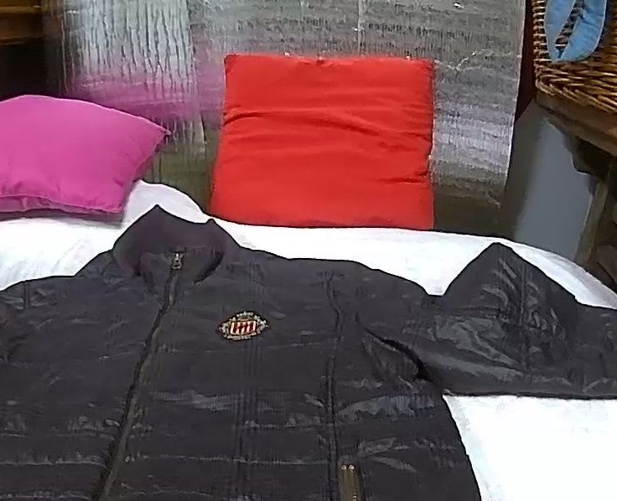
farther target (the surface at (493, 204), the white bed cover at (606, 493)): the surface at (493, 204)
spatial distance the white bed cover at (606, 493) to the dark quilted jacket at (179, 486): 0.312 meters
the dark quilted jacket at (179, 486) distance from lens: 0.286 meters
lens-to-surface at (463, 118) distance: 0.982 meters
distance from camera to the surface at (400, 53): 0.946 meters
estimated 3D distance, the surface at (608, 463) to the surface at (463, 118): 0.773 meters
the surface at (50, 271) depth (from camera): 0.632 meters
